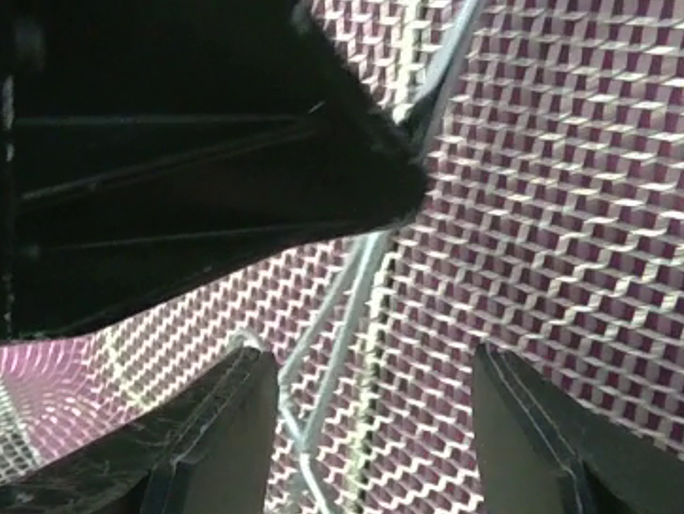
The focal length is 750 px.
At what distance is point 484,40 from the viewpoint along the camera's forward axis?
0.166 metres

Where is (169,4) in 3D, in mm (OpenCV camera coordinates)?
(-21, -30, 90)

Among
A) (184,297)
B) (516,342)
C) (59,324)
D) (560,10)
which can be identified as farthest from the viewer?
(184,297)

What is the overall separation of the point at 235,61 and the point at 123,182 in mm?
22

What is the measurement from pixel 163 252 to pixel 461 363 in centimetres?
9.3

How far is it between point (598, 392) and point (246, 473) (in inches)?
3.11

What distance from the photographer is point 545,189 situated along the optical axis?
0.524 feet

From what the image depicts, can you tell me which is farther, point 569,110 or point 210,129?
point 569,110

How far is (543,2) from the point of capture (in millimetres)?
154

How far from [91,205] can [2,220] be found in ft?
0.060

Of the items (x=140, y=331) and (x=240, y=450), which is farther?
(x=140, y=331)

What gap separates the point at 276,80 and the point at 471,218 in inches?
3.18

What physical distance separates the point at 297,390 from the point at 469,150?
0.327ft

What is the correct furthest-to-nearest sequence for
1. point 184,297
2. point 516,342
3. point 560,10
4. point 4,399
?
1. point 4,399
2. point 184,297
3. point 516,342
4. point 560,10

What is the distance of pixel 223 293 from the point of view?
0.257 meters

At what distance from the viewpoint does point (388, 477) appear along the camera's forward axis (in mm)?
208

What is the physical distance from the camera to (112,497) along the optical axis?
7.4 cm

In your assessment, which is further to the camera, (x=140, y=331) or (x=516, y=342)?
(x=140, y=331)

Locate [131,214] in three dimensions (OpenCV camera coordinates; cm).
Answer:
(-3.1, -0.6, 11.0)

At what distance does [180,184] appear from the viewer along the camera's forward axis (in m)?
0.110

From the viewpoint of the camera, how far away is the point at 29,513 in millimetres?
67

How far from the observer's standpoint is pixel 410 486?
0.202 meters

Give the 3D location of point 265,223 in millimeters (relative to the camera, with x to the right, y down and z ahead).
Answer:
(-13, -6, 125)
